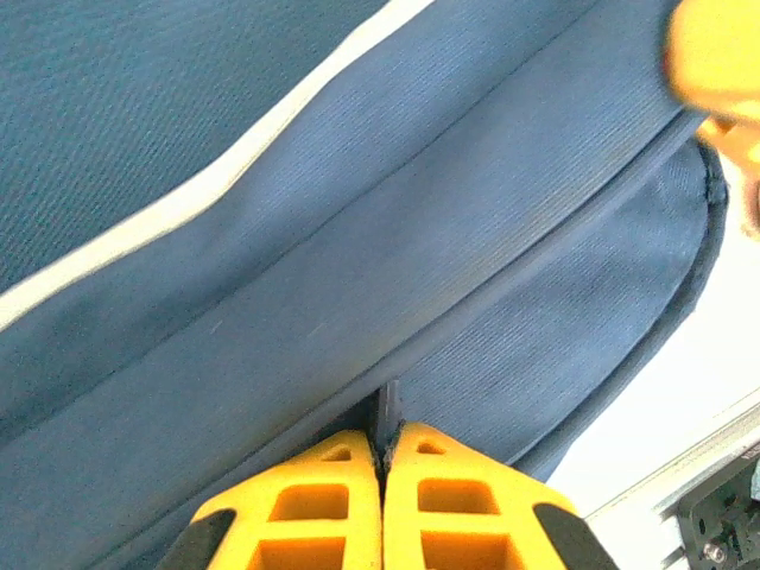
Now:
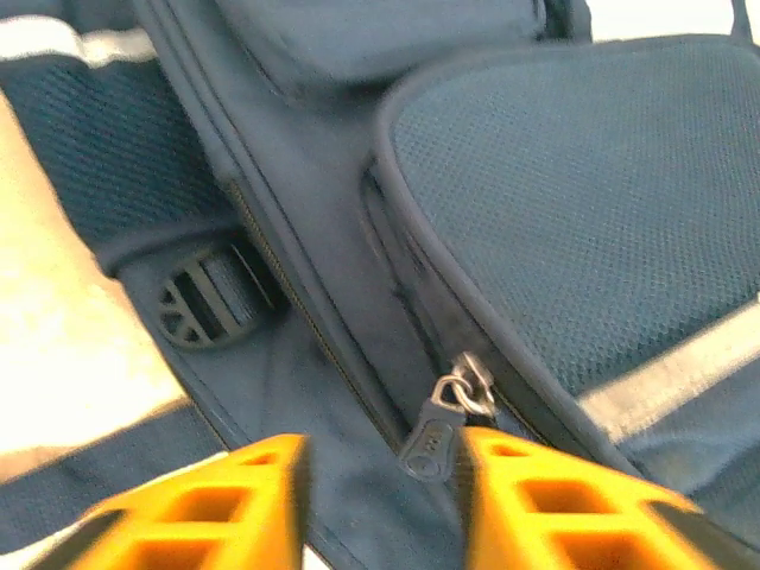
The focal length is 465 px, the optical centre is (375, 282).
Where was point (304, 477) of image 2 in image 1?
on the gripper
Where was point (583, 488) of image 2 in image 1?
on the gripper
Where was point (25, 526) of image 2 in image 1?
out of view
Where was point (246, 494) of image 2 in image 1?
on the gripper
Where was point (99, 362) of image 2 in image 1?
out of view
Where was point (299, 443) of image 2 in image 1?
on the gripper
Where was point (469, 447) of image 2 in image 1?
on the gripper
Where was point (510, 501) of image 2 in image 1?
on the gripper
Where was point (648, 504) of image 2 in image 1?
on the gripper
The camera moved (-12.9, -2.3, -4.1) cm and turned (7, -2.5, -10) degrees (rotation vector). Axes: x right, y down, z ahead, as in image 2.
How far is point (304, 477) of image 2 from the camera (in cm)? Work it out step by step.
Match in image 1: it moves with the camera, so can't triangulate
Depth ≈ 9.4 cm
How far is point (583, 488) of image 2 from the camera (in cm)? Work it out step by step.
Match in image 1: it moves with the camera, so can't triangulate
Depth ≈ 6.9 cm
